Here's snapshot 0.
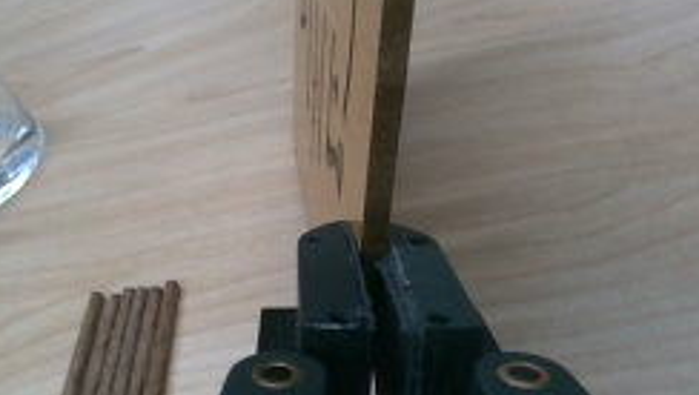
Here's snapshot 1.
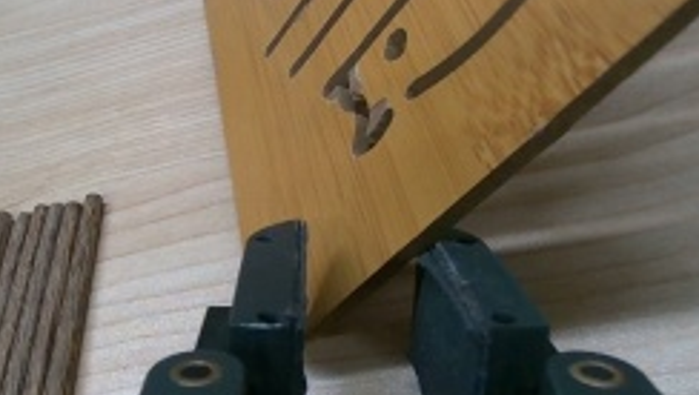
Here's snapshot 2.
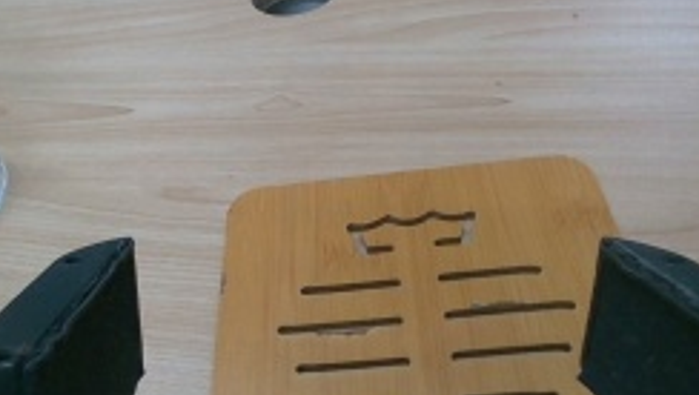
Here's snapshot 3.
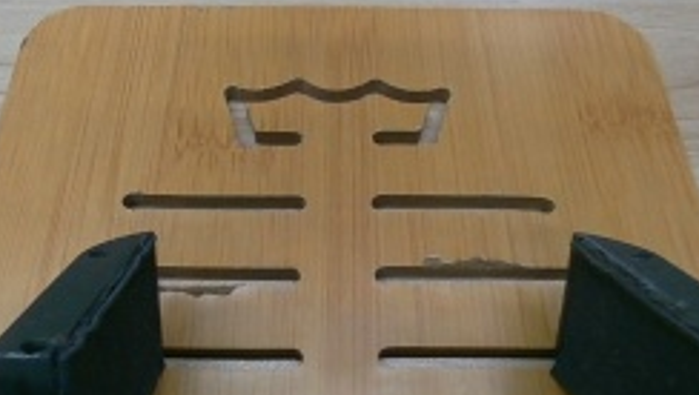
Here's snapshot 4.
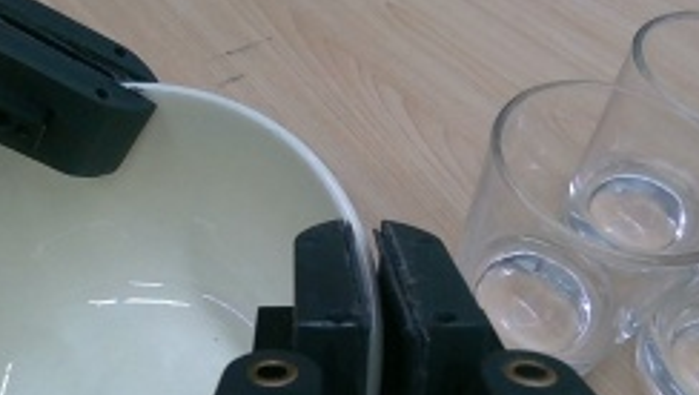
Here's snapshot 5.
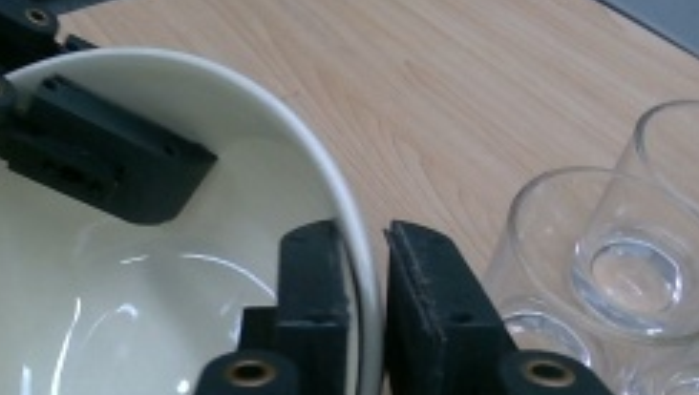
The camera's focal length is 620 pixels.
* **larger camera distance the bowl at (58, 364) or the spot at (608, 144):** the spot at (608, 144)
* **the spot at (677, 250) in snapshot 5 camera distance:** 23 centimetres
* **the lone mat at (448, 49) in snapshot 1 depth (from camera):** 9 centimetres
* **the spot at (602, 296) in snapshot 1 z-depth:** 12 centimetres
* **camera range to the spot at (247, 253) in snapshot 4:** 15 centimetres
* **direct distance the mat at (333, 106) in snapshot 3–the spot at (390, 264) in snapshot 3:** 4 centimetres
